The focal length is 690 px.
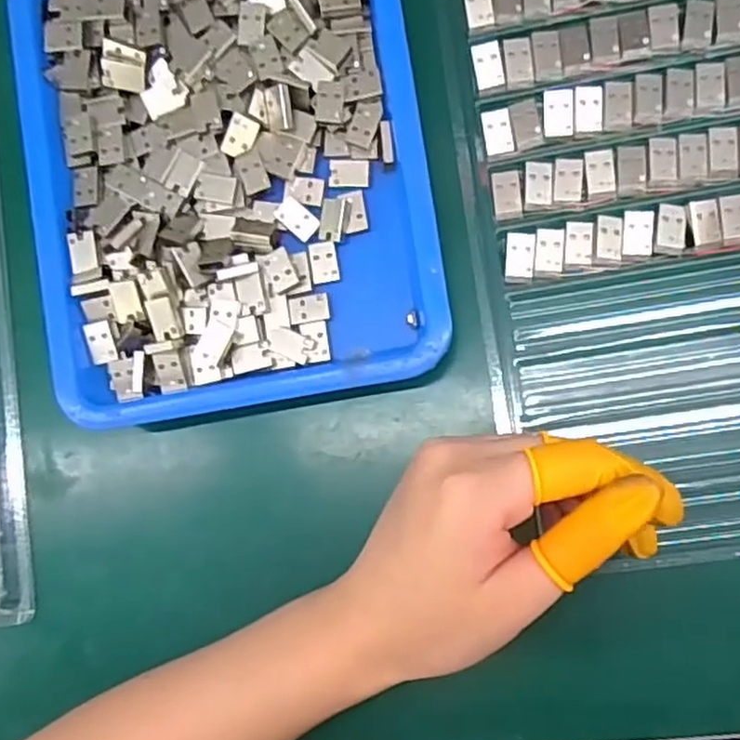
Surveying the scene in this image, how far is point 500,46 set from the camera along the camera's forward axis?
30.7 cm

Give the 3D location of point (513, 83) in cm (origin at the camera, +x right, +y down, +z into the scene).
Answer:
(6.3, -12.3, 30.7)

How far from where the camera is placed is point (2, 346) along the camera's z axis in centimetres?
34.3

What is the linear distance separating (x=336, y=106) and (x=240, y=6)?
2.42 inches

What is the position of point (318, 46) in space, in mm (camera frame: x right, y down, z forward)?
(-21, -139, 316)

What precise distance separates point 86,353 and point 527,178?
0.21 metres

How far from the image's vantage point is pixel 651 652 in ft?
0.91

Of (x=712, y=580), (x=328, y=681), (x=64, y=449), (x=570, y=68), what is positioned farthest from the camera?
(x=64, y=449)

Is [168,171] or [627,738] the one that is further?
[168,171]

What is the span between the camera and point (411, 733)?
0.933 feet

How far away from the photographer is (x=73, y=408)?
306 millimetres

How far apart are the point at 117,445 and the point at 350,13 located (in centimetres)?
21.9

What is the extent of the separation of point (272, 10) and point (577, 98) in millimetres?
138

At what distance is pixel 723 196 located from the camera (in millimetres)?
283

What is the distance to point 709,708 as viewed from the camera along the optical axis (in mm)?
268

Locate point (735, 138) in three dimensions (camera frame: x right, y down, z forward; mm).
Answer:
(151, -94, 283)

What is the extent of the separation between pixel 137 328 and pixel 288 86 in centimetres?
12.3

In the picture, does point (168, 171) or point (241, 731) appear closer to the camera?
point (241, 731)

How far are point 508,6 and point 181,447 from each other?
0.24m

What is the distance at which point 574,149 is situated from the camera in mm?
298

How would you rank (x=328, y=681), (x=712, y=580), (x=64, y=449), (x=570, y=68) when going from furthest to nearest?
(x=64, y=449)
(x=570, y=68)
(x=712, y=580)
(x=328, y=681)

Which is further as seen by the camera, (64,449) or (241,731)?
(64,449)

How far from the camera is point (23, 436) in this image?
0.34m
